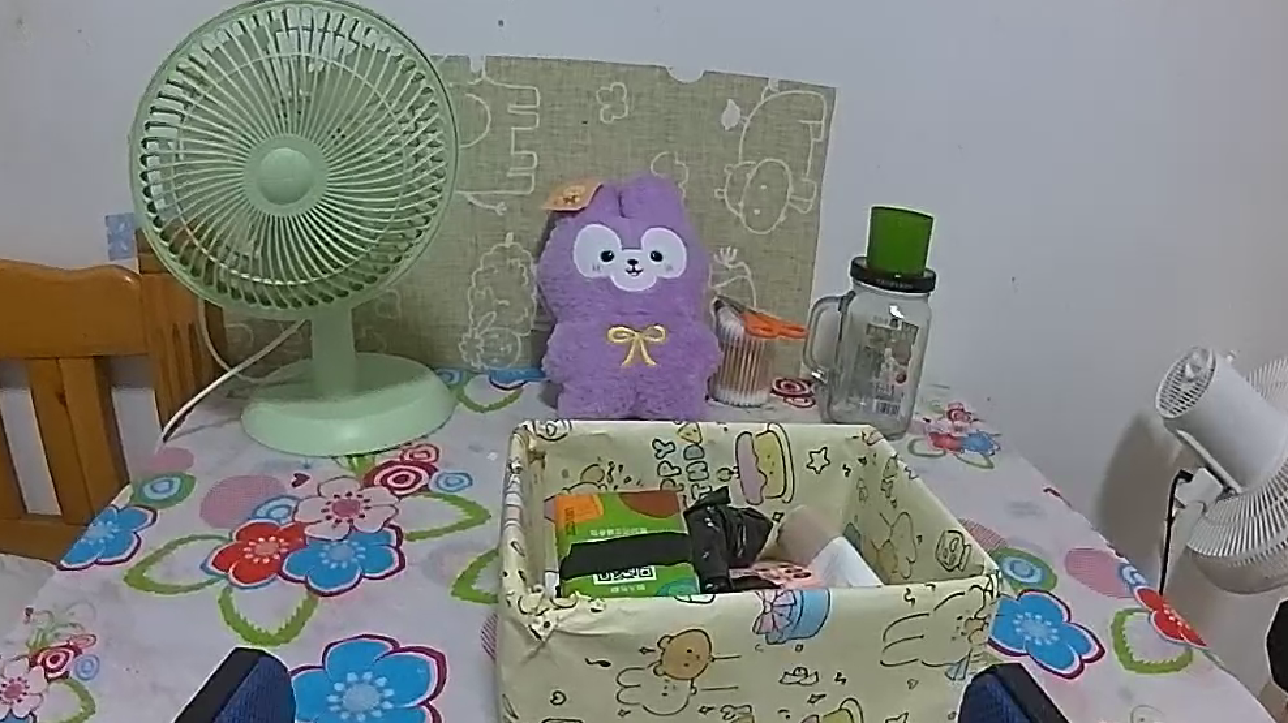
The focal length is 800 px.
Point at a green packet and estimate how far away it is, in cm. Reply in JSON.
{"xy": [617, 542], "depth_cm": 31.9}
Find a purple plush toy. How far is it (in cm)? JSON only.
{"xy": [625, 266], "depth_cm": 62.8}
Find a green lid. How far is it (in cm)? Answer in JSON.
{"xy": [900, 236], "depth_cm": 60.0}
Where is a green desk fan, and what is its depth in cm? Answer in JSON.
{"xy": [291, 142], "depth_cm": 43.2}
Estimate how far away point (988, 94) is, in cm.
68.5
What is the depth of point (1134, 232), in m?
0.757
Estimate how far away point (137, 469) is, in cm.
74.6
